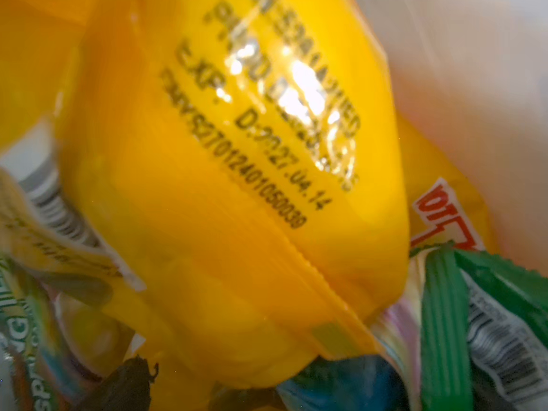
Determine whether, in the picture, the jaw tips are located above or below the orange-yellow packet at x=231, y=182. Below.
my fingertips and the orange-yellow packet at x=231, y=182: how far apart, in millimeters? 69 mm.
